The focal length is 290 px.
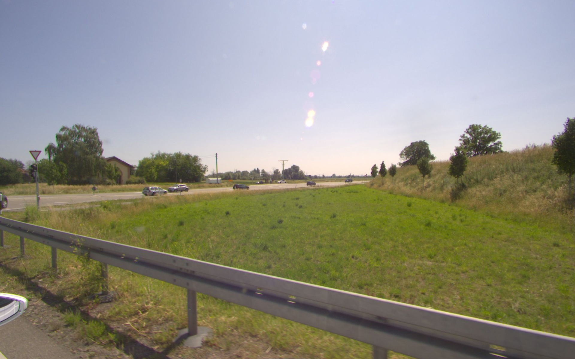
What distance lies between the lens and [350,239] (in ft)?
52.7

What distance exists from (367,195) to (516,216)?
33100mm

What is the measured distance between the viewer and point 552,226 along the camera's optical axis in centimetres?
1844

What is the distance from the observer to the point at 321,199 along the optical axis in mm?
44776

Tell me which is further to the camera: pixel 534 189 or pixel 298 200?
pixel 298 200

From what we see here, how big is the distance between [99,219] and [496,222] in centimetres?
2962

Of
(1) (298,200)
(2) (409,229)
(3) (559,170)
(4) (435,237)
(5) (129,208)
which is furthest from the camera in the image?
(1) (298,200)

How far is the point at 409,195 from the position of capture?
47631 millimetres

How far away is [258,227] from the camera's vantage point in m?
20.5

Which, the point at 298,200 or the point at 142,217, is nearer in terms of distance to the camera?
the point at 142,217

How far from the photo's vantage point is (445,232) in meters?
18.2

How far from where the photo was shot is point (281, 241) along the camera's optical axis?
1610cm

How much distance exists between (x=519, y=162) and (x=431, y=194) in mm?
11416

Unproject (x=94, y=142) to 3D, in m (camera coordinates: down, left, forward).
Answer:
(-10.63, 50.47, 76.58)

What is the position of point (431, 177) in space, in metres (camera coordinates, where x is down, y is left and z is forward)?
(-1.30, -25.48, 52.25)

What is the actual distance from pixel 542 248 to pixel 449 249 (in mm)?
4828

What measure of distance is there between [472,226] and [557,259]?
853 cm

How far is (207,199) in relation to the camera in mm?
44448

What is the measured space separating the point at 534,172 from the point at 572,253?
17.7 meters

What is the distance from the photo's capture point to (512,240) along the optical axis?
52.6 ft

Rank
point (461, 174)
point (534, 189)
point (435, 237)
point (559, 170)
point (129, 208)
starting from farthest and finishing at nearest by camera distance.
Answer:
point (461, 174) → point (129, 208) → point (534, 189) → point (559, 170) → point (435, 237)

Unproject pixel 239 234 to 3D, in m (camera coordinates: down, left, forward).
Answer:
(2.94, 2.94, 17.98)

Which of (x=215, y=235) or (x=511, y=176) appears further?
(x=511, y=176)
